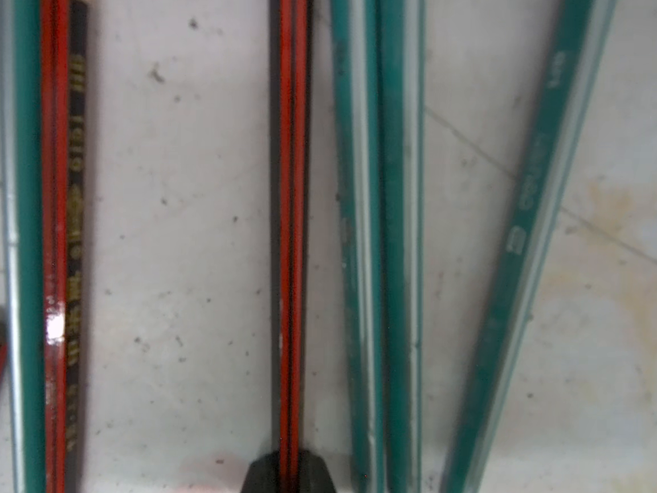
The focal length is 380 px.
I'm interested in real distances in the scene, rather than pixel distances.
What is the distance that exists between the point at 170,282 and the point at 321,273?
0.105 ft

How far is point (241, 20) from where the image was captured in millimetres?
65

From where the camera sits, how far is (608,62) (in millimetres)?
74

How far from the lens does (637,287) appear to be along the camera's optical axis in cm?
8.7

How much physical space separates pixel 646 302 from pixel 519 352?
0.087 feet

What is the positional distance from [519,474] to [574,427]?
0.056 ft

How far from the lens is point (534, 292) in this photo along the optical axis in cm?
8.0

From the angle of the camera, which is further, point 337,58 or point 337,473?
point 337,473

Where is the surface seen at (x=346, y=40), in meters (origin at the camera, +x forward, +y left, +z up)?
(0.066, -0.002, 0.032)

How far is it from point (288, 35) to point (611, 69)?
2.21 inches

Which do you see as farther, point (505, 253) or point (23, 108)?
point (505, 253)

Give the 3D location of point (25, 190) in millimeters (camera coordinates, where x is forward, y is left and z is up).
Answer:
(63, 55, 9)

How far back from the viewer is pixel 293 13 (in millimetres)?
65

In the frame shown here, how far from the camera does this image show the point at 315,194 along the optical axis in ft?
0.244

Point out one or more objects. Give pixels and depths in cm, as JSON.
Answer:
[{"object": "pink floral mat", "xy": [184, 222], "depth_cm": 7.4}, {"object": "lone teal pencil", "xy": [17, 222], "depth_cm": 6.4}, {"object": "red-and-black striped pencil", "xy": [290, 193], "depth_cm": 7.3}]

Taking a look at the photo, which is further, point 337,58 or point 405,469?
point 405,469

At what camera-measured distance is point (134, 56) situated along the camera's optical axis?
0.065 m

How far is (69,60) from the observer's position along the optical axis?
5.9 centimetres
